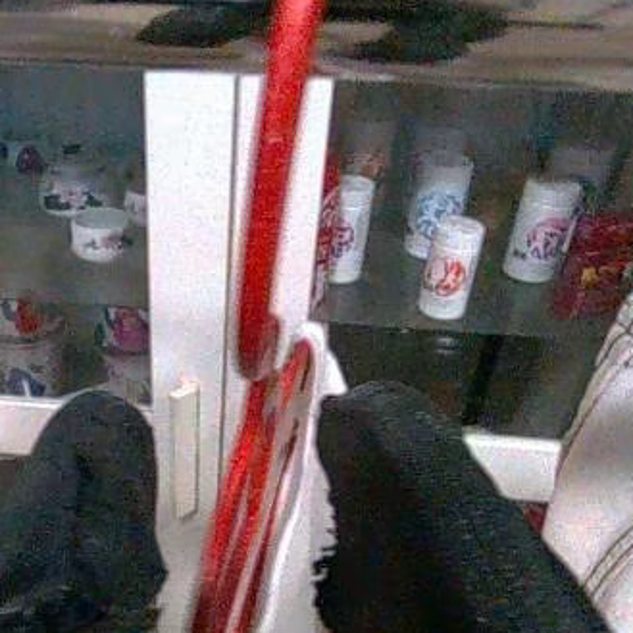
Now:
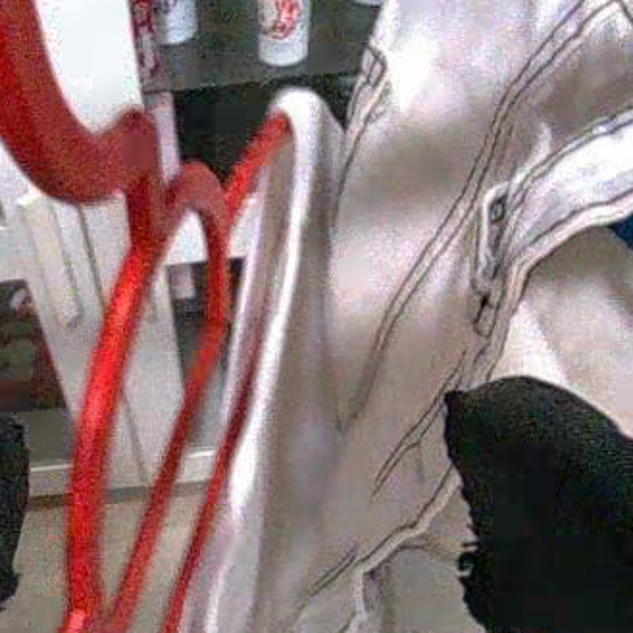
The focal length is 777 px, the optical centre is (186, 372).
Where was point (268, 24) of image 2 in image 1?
[434, 281]
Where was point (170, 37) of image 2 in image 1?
[337, 277]
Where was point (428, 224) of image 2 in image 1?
out of view
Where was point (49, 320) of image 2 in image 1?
[165, 508]
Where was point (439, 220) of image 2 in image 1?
out of view
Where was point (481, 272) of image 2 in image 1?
out of view
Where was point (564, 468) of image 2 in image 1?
on the gripper
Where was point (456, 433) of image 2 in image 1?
on the gripper
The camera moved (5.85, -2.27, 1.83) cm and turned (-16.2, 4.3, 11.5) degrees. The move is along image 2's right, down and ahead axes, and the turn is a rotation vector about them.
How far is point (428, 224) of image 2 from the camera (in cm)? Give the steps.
Match in image 1: out of view, so can't triangulate
Estimated depth ~ 22.4 cm
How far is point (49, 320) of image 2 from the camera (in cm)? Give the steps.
Match in image 1: (165, 508)
Lens distortion: small
Corrected for the turn = (165, 508) rotated by (16.2, -4.3, -11.5) degrees = (112, 295)
Disparity in x = 112 - 49 = 63 px
Pixels from centre = 112 - 186 = -74 px
Depth = (focal length * move right - pixels from centre * move ahead) / disparity = (777 * 5.85 - (-74) * 1.83) / 63 = (4545.45 - (-135.42)) / 63 = 4680.87 / 63 = 74.3 cm
